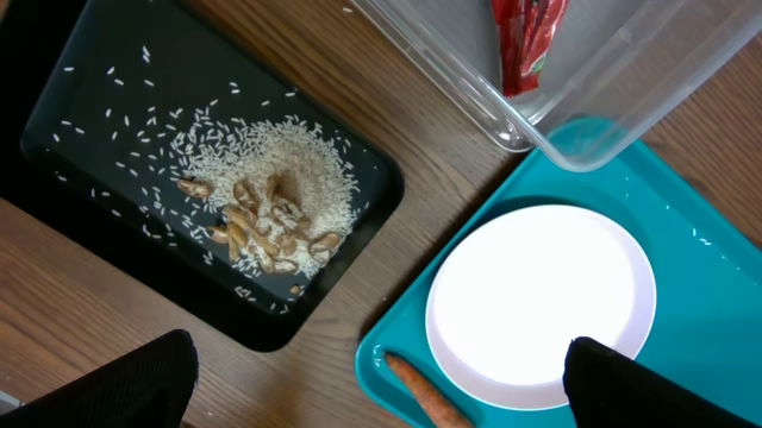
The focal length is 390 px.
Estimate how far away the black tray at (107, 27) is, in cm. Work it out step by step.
Real size ≈ 18.8 cm
Opposite edges: (108, 260), (237, 50)
Size in pixels = √((237 − 108)² + (260 − 50)²) = 246 px
Distance from the camera = focal length × real size ÷ size in pixels = 390 × 18.8 ÷ 246 = 29.8 cm
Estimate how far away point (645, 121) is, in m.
0.196
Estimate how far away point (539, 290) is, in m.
0.324
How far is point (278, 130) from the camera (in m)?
0.292
